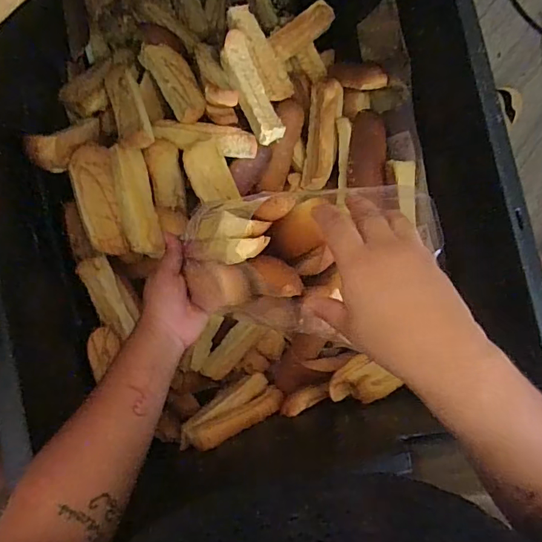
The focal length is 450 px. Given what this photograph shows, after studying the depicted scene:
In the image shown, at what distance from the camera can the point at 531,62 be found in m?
0.840

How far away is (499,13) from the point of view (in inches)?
33.32

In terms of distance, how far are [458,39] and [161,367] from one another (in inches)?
16.47

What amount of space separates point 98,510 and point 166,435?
19.9 centimetres

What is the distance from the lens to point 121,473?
0.339 metres

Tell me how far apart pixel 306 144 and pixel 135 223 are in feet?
0.816

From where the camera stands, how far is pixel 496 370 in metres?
0.245

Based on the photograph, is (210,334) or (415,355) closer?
(415,355)

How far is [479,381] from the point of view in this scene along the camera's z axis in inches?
9.40

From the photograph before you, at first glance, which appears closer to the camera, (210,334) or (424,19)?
(424,19)

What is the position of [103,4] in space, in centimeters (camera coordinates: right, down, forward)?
(-26.6, -42.3, 72.2)

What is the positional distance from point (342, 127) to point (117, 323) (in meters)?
0.360

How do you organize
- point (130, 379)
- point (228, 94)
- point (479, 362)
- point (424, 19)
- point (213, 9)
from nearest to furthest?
point (479, 362), point (130, 379), point (424, 19), point (228, 94), point (213, 9)

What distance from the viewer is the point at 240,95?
0.550 m

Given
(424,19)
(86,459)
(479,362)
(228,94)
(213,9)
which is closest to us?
(479,362)

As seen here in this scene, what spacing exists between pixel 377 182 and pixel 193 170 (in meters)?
0.224

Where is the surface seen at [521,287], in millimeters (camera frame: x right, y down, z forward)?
(230, 15, 418)

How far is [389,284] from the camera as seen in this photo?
10.35 inches

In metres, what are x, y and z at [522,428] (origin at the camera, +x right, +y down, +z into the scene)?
(0.139, 0.087, 0.251)

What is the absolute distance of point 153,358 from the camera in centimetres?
39.9

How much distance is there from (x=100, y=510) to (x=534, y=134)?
2.940ft

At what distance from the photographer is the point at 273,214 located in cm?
35.4
